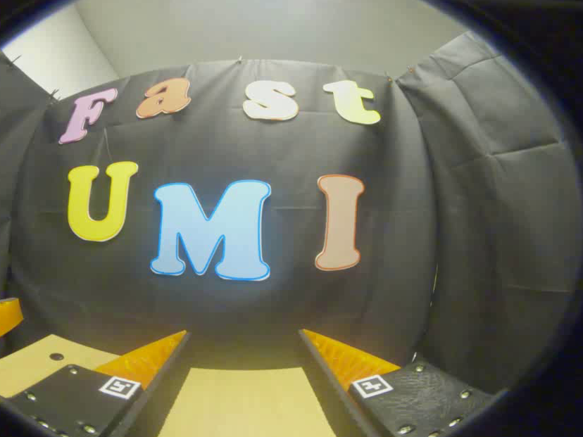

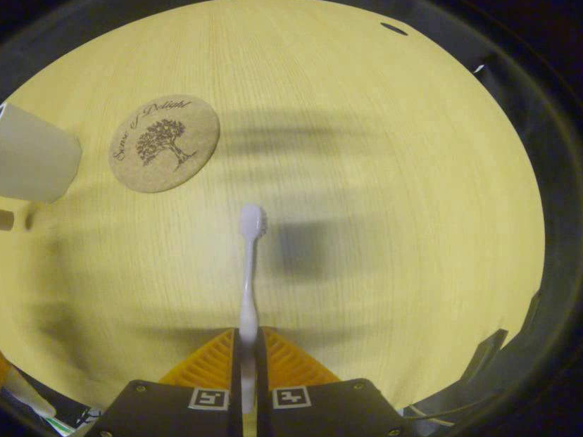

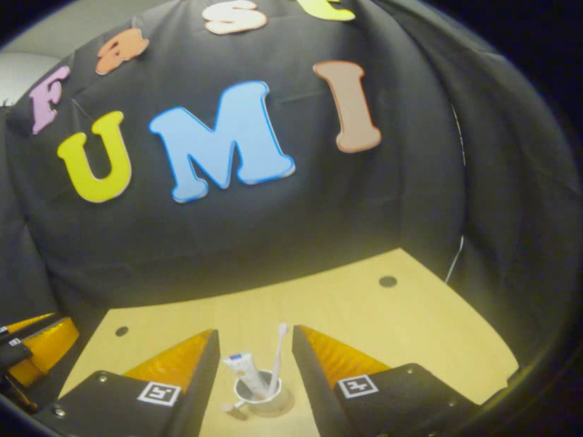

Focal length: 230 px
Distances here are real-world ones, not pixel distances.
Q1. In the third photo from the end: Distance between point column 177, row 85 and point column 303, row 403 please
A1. They're about 1237 mm apart.

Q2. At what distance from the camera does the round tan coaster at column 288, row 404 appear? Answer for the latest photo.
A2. 269 mm or so.

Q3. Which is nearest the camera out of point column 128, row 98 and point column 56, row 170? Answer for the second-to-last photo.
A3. That's point column 56, row 170.

